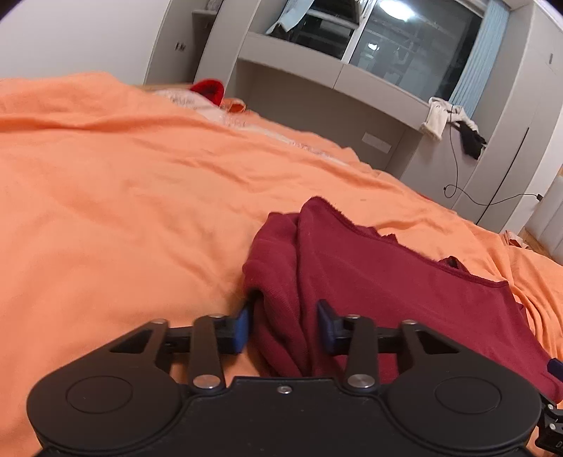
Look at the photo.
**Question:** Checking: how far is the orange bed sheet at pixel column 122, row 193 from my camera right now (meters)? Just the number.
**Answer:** 0.199

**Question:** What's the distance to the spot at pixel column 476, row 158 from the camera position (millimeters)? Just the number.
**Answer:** 1391

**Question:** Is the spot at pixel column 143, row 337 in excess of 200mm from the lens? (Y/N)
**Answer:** N.

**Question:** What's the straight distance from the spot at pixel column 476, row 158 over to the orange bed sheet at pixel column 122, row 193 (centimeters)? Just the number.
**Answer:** 195.4

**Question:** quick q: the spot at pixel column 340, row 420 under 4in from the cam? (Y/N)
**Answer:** Y.

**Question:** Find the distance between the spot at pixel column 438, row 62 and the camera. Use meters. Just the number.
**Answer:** 1.757

